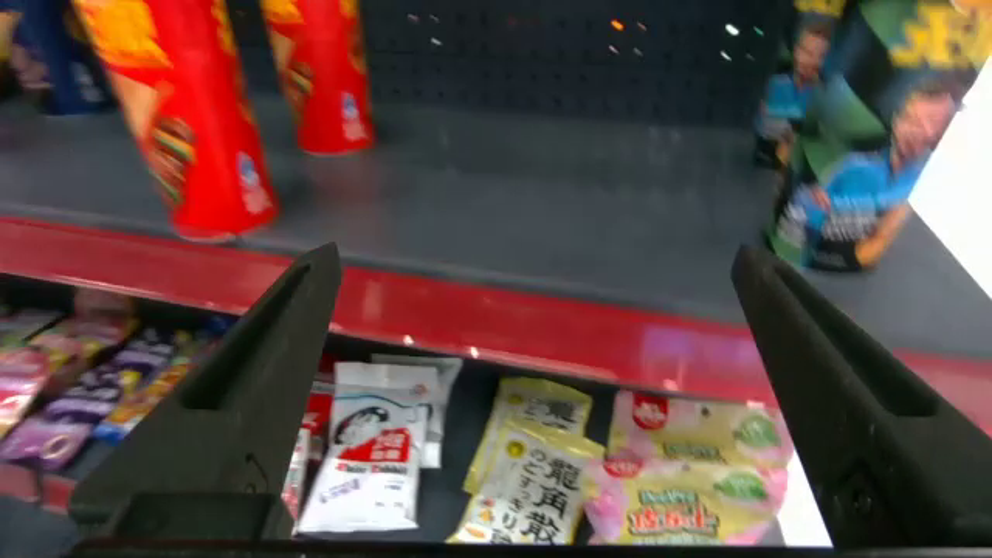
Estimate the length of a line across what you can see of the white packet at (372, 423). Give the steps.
Real size ≈ 21.0 cm
Edge pixels: (356, 530), (381, 364)
Apparent size = √((381 − 356)² + (530 − 364)²) = 168 px
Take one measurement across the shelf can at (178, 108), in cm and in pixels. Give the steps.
Real size ≈ 6.2 cm
Edge pixels: (131, 127), (242, 83)
Apparent size = √((242 − 131)² + (127 − 83)²) = 119 px
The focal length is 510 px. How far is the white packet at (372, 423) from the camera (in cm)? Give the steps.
Distance from the camera = focal length × real size / apparent size = 510 × 21.0 / 168 = 63.8 cm
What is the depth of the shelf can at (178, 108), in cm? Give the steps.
Distance from the camera = focal length × real size / apparent size = 510 × 6.2 / 119 = 26.6 cm
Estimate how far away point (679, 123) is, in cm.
50.0
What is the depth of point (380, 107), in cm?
54.8
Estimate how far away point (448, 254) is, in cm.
31.3
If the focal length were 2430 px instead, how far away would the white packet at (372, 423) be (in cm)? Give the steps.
Distance from the camera = focal length × real size / apparent size = 2430 × 21.0 / 168 = 303.8 cm
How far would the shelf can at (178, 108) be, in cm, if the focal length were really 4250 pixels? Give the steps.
Distance from the camera = focal length × real size / apparent size = 4250 × 6.2 / 119 = 221.4 cm
